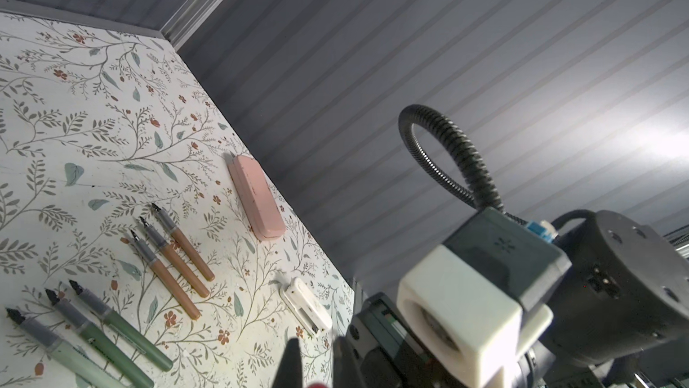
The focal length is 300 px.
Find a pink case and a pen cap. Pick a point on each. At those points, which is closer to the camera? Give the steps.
Pink case: pixel (247, 173), depth: about 57.7 cm
Pen cap: pixel (46, 337), depth: about 23.5 cm
Depths: 23.5 < 57.7
Closer to the camera: pen cap
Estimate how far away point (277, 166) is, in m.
0.76
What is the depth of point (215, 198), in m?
0.51
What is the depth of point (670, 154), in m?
0.61
